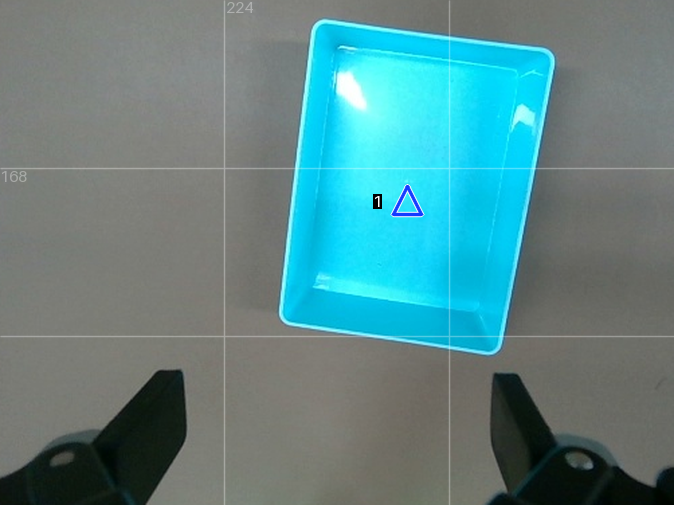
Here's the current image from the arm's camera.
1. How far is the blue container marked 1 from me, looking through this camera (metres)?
The blue container marked 1 sits about 0.636m away.
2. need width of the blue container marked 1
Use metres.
About 0.247m across.
